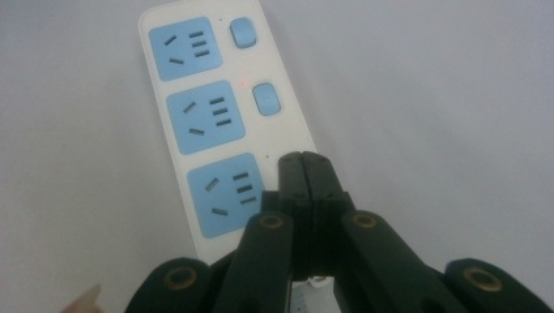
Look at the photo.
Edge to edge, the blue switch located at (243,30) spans 0.013 m.
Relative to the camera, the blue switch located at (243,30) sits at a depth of 0.159 m.
